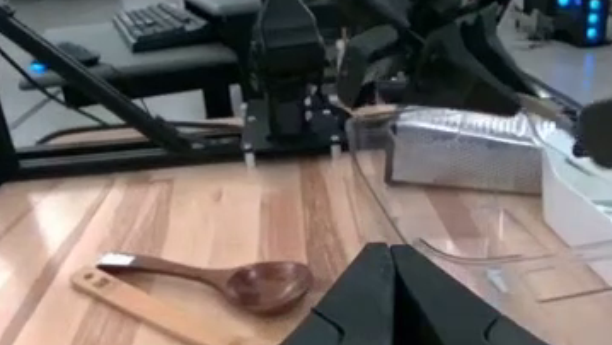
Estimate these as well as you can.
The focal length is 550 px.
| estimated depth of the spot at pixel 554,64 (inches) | 155.8 |
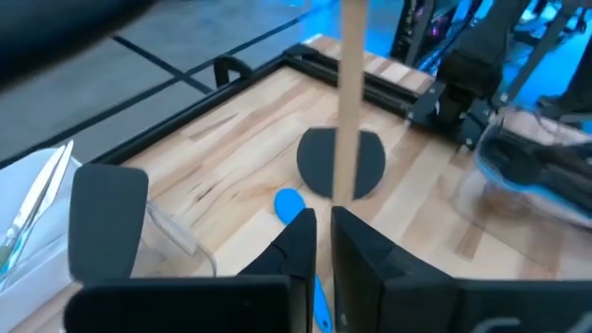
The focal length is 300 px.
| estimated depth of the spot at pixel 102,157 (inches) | 18.0 |
